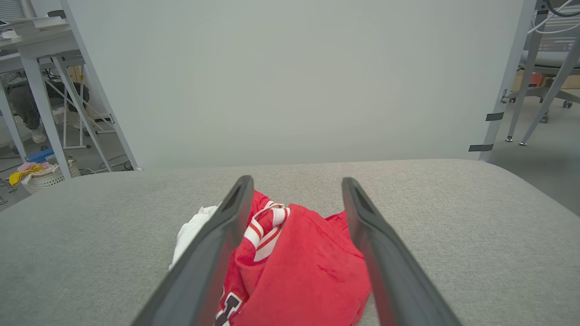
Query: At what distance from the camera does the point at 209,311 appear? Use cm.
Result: 6.2 cm.
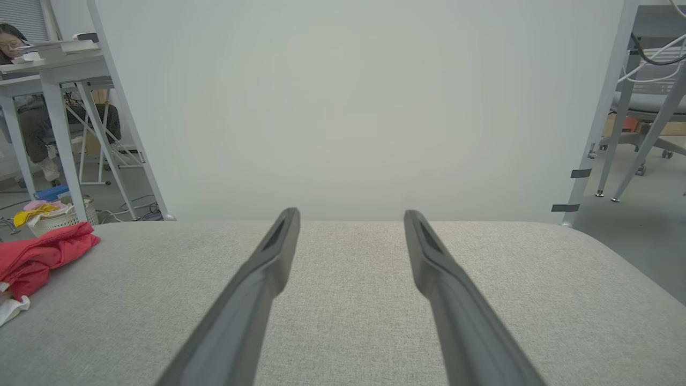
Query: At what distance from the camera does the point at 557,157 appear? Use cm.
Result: 61.0 cm.
